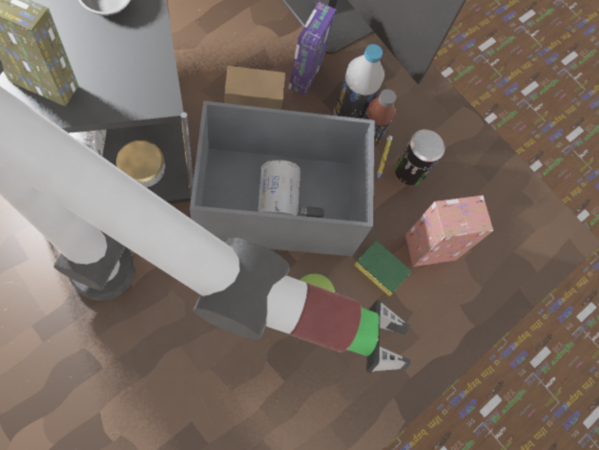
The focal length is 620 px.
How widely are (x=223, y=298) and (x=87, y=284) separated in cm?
41.8

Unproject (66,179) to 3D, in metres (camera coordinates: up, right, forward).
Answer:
(0.045, -0.231, 0.614)

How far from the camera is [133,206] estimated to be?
64.4 cm

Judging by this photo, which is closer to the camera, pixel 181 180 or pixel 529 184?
pixel 181 180

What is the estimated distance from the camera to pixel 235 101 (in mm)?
1184

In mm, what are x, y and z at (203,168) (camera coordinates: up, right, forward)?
(103, -176, 1132)

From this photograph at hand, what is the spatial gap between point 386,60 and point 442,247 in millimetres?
476

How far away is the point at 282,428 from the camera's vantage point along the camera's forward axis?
1059 mm

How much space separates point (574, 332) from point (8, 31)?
6.567 ft

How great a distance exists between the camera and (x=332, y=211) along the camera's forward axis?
47.36 inches

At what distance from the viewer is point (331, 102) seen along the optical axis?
4.229ft

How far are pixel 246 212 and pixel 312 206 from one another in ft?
0.748

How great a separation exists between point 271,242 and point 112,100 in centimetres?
39.2

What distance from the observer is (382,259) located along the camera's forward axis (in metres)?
1.155

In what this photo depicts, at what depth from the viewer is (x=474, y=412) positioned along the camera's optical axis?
1.995 m

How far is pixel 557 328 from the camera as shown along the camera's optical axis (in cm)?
212.7

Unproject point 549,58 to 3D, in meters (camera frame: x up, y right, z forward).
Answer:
(0.681, 1.026, 2.517)

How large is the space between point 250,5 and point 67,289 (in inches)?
28.04

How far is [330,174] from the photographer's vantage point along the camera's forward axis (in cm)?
123.0

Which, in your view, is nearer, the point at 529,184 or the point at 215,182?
the point at 215,182
